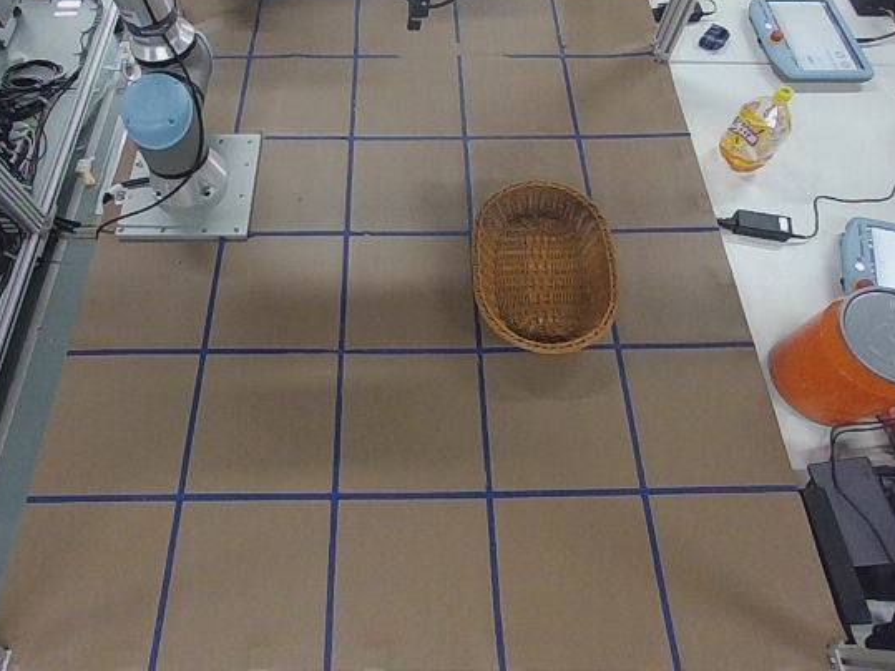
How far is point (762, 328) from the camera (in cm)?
116.0
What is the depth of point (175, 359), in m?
1.057
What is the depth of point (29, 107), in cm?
221.1
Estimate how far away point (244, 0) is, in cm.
151.8
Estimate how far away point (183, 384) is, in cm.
103.5
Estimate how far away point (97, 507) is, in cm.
93.8
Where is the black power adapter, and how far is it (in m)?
(761, 225), 1.253 m
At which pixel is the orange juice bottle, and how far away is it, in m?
(759, 130), 1.261 m
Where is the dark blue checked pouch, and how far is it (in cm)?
(716, 35), 152.3 cm
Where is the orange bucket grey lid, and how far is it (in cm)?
(864, 354), 91.7 cm
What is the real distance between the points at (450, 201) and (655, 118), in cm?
49.8
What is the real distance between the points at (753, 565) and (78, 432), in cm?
106.2
